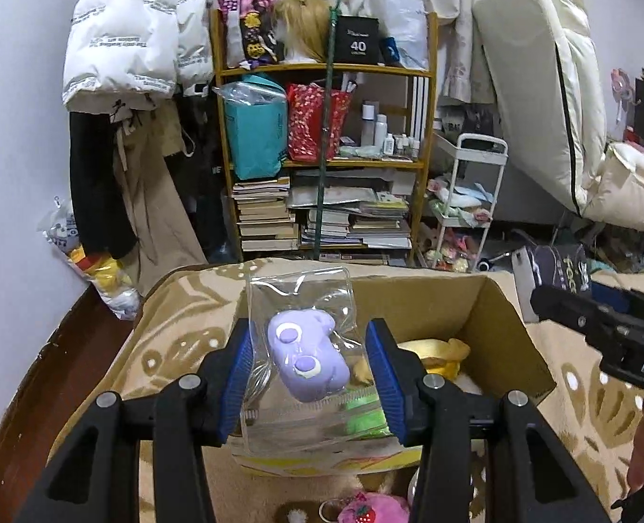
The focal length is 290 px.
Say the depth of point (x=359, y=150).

Around 94 centimetres

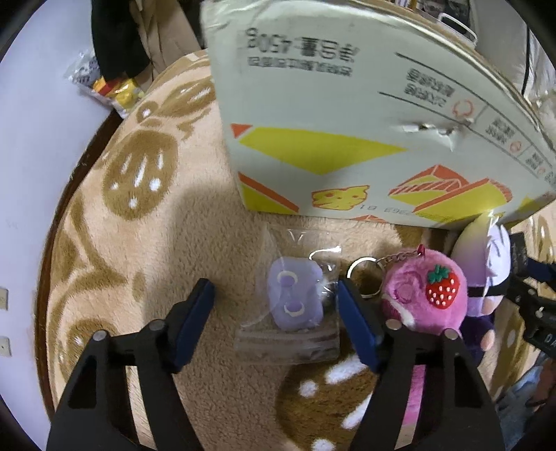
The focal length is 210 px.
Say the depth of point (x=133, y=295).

Around 12 centimetres

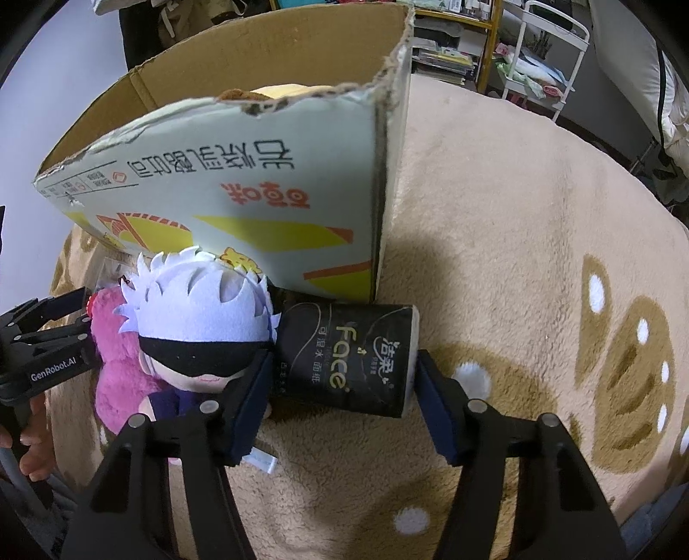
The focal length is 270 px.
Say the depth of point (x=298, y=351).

Around 11 centimetres

